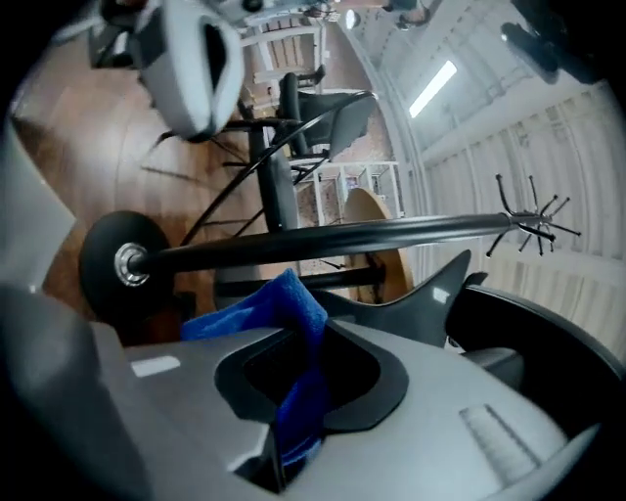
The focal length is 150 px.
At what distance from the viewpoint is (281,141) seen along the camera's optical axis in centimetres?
35.2

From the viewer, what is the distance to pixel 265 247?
0.722 ft

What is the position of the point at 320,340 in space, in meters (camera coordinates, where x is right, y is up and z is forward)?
(0.004, -0.065, 0.094)

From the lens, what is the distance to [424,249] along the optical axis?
2.470m

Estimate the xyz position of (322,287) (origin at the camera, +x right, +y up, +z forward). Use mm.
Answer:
(30, -164, 604)

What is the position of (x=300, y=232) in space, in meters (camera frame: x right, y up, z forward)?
(-0.022, 0.024, 0.221)

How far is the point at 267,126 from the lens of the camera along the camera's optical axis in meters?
0.330

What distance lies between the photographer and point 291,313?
3.78 inches

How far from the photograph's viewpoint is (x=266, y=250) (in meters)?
0.220

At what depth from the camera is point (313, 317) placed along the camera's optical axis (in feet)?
0.318

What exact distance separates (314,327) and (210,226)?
0.792 m

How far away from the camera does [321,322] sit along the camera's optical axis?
9.7 cm

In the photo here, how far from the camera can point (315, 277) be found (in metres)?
0.621
